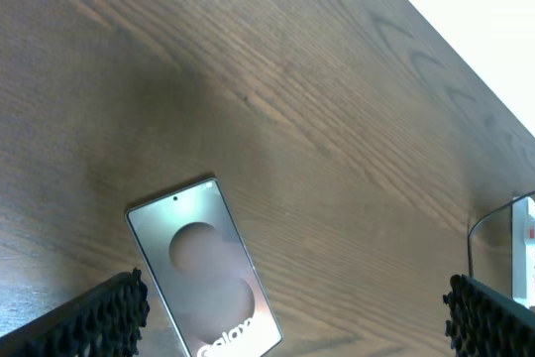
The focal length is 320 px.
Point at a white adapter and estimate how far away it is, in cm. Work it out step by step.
Position in the image: (533, 239)
Opposite edges: (534, 202), (534, 305)
Size in the image = 305 - 202 = 103 px
Physical size: about 19.5 cm
Distance from the camera = focal length * physical size / size in the image = 320 * 19.5 / 103 = 60.6 cm
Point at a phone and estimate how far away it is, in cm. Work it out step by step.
Position in the image: (192, 247)
Opposite edges: (161, 297), (249, 259)
Size in the image = sqrt((249 - 161)^2 + (297 - 259)^2) = 96 px
Physical size: about 7.7 cm
Distance from the camera = focal length * physical size / size in the image = 320 * 7.7 / 96 = 25.7 cm
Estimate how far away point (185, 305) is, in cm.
25.9
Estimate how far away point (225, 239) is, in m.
0.28
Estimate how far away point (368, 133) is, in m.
0.42
